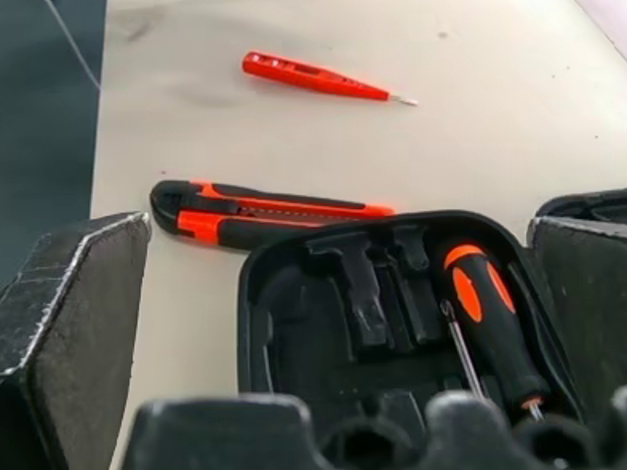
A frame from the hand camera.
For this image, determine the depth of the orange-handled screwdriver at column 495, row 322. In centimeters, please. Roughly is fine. 28 centimeters
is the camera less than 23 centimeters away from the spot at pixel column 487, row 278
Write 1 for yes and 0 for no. 0
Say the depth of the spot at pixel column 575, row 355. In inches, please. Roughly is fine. 4 inches
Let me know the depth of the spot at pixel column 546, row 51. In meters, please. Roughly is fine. 0.43 meters
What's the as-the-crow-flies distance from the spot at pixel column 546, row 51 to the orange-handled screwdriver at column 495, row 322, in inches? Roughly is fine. 9 inches
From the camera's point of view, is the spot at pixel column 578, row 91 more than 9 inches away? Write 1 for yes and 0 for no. 1
